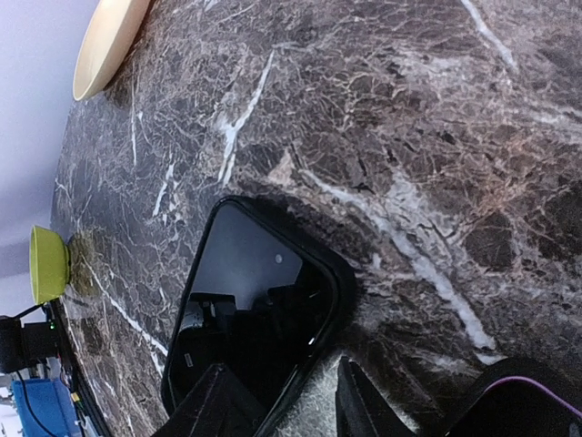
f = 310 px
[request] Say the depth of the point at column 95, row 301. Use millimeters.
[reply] 280 millimeters
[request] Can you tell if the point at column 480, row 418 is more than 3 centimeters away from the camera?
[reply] yes
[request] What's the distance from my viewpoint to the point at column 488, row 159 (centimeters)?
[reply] 7.9 centimeters
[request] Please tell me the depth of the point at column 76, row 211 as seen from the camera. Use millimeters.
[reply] 336 millimeters
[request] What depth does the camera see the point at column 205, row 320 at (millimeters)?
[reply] 141 millimeters
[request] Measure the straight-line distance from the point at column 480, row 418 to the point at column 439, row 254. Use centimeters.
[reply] 5.3 centimeters
